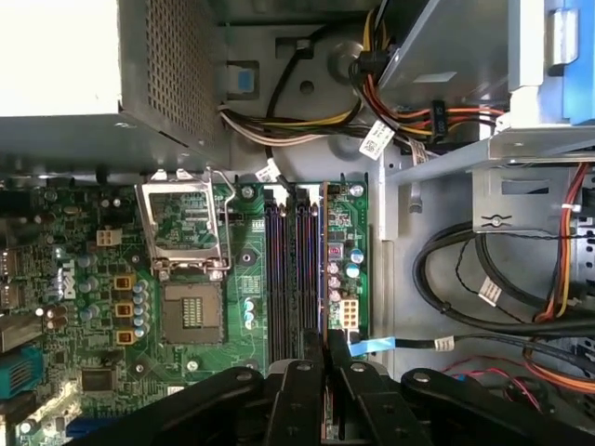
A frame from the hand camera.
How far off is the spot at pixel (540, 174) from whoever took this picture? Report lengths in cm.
19.9 cm.
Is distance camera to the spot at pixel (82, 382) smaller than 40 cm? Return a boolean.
True
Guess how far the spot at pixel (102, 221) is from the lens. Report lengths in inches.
9.6 in.
